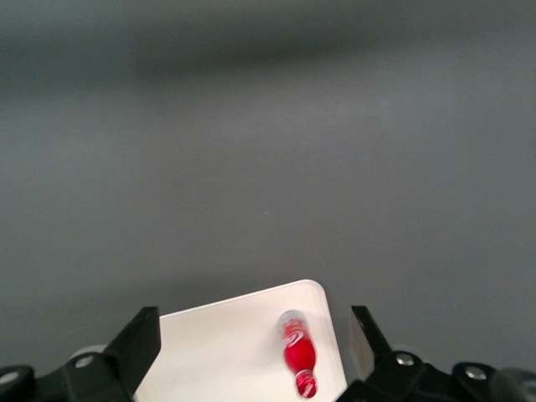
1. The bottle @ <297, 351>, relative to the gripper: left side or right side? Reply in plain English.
I'd say right.
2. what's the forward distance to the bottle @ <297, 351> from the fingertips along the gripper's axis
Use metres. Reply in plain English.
Close to 0.30 m.
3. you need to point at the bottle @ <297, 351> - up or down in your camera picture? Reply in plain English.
Down, in the camera frame.
